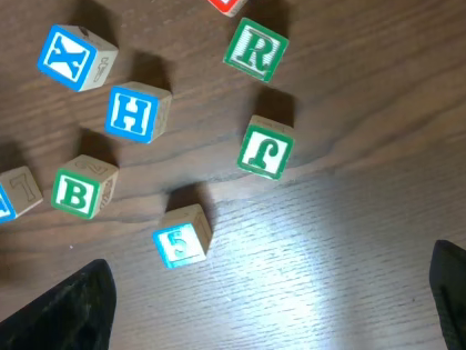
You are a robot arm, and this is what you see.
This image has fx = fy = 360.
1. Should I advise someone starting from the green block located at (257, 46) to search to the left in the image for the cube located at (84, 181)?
Yes
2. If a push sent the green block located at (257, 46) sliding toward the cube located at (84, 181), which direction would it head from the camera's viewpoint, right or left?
Left
